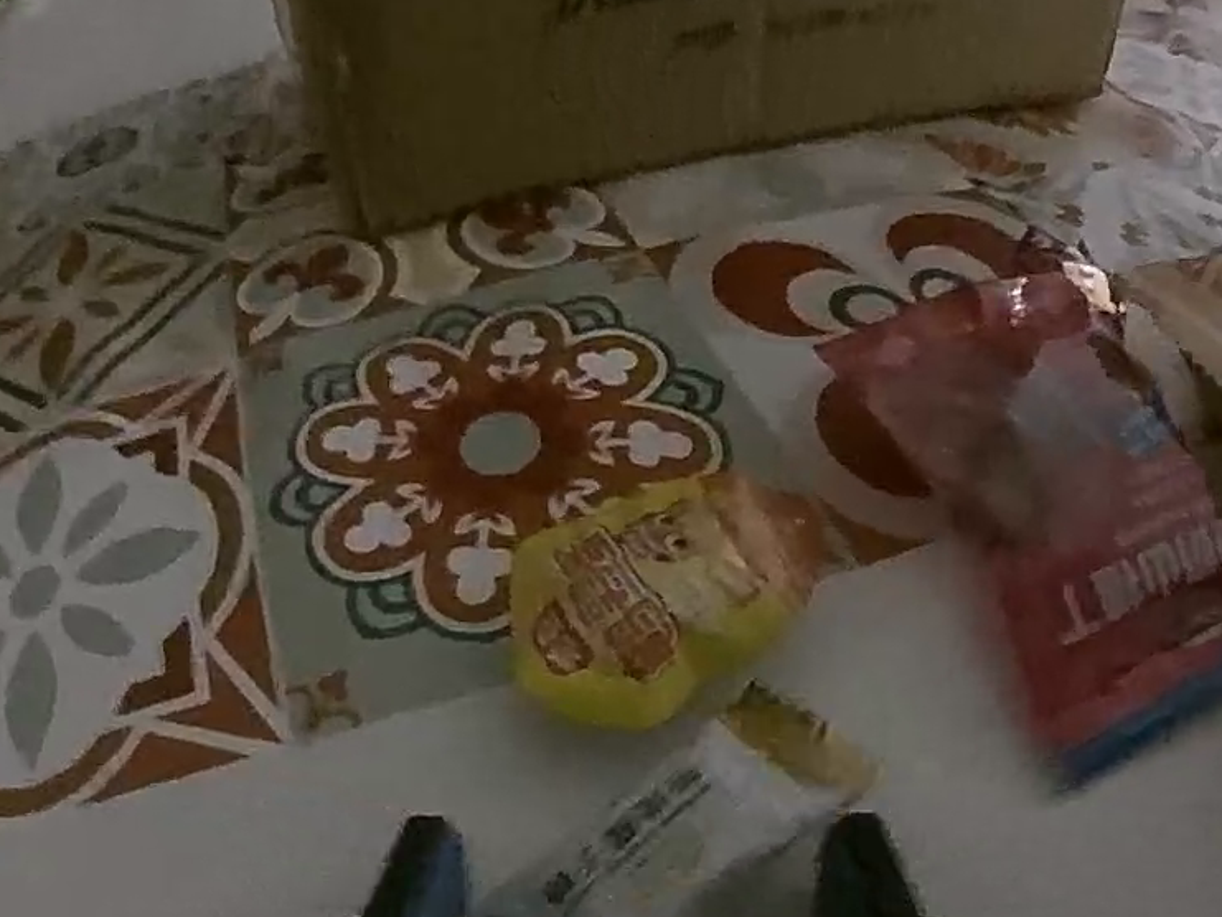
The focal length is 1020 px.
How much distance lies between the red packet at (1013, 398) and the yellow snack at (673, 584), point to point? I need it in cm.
6.4
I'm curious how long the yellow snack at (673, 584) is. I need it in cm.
4.5
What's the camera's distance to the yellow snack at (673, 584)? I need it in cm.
13.3
